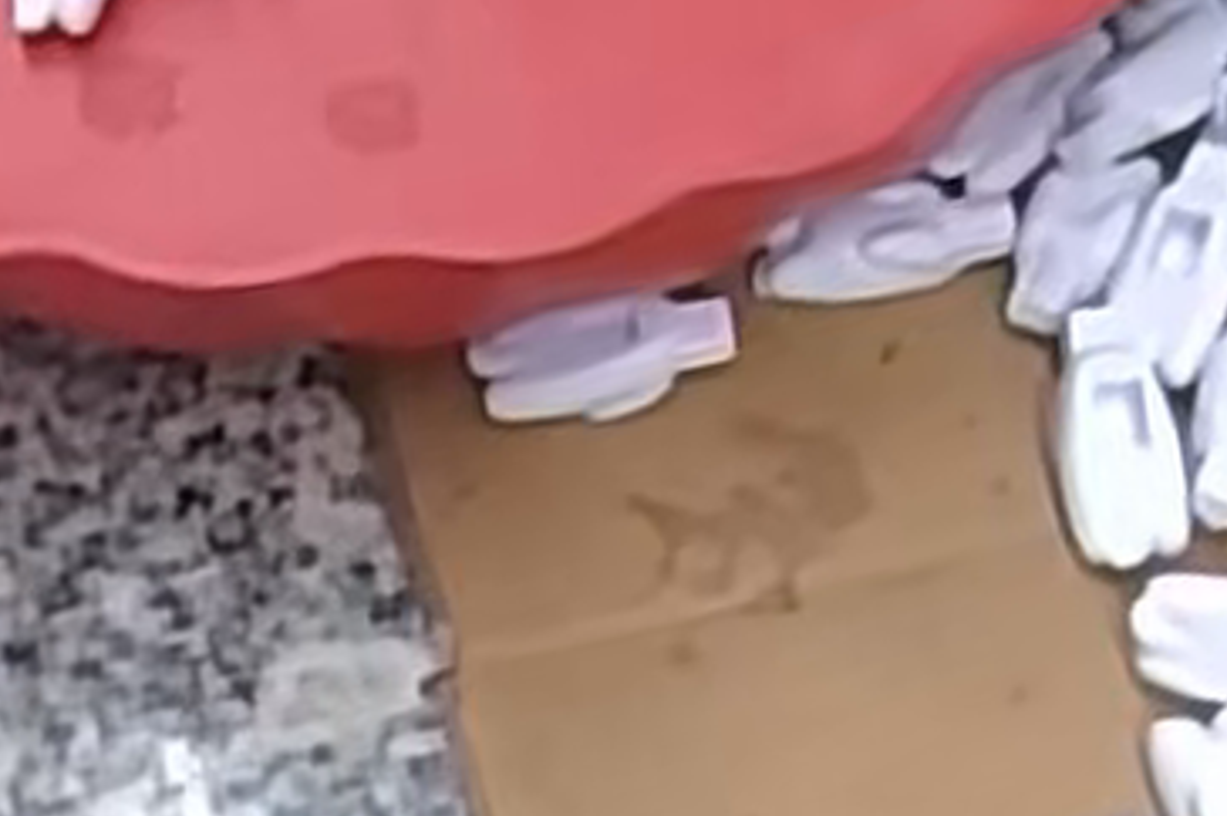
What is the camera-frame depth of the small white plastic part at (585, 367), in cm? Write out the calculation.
Edges: (475, 386), (738, 333)
Physical size across the line of sight: about 3.0 cm
Size in the image = sqrt((738 - 475)^2 + (386 - 333)^2) = 268 px
Focal length: about 2620 px
Distance = focal length * physical size / size in the image = 2620 * 3.0 / 268 = 29.3 cm
